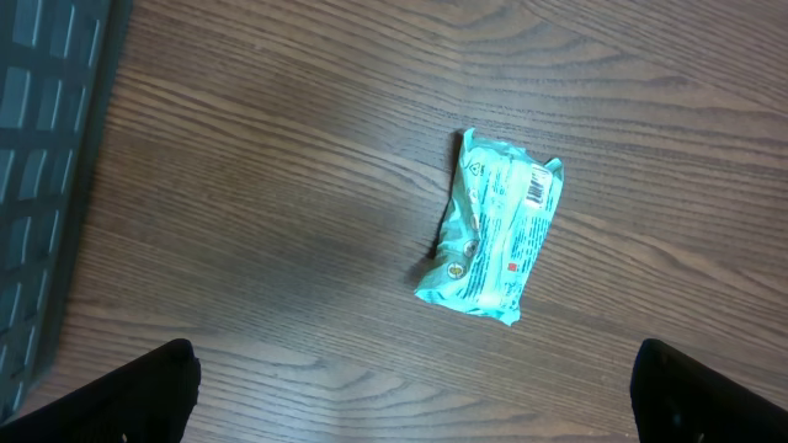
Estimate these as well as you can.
<question>Which way should the grey slatted bin at <62, 35> slide to reach the nearer side edge of the photo, left or right?</question>
<answer>Left.</answer>
<question>To keep the barcode in view, which half of the photo should you cover, the left or right?</question>
<answer>Left.</answer>
